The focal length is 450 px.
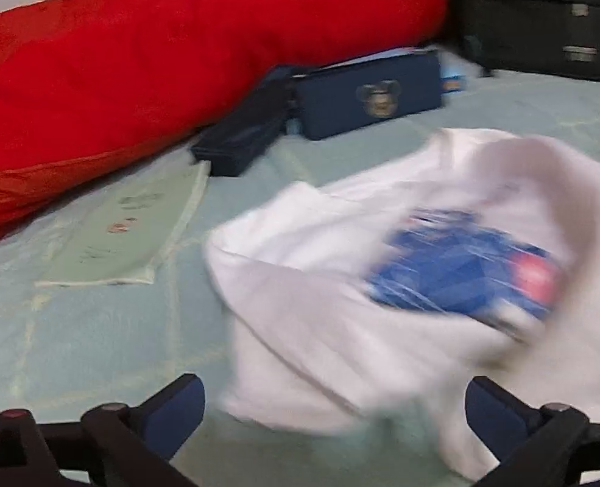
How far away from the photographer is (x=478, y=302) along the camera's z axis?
205mm

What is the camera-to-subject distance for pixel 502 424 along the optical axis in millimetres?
106

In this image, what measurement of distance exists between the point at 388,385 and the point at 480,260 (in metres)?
0.080

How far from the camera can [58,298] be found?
40.8 centimetres

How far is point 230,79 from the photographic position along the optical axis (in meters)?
0.607

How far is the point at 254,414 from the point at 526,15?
27.08 inches

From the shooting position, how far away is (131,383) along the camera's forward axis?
303mm

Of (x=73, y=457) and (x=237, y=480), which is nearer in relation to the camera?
(x=73, y=457)

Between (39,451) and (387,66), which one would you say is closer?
(39,451)

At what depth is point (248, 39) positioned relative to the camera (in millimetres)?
609

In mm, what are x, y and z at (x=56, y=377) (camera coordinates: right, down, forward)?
(-200, 104, 322)

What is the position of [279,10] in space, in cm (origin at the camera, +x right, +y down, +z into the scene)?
(-3.5, -34.6, 61.5)

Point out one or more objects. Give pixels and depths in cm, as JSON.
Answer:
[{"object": "white T-shirt", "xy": [451, 277], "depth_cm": 21.7}, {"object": "notebook", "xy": [127, 235], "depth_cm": 46.9}]

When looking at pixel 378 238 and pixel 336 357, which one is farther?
pixel 378 238

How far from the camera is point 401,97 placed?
54.4 centimetres

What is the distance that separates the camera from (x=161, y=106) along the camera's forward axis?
1.890 feet

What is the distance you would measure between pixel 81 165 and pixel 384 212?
1.286ft

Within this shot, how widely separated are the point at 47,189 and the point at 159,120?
174 millimetres
